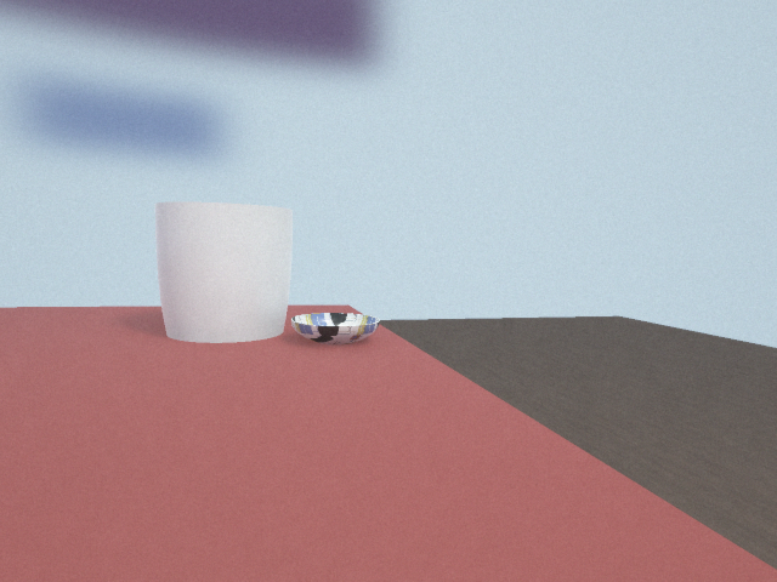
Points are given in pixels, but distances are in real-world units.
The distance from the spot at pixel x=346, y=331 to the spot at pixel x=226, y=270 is 13 centimeters.
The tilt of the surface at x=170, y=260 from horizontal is 88 deg.
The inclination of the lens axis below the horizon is 5 deg.
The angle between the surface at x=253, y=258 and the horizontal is 88 deg.
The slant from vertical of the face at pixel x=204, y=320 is 8 deg.
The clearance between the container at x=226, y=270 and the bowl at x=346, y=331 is 2 centimeters.
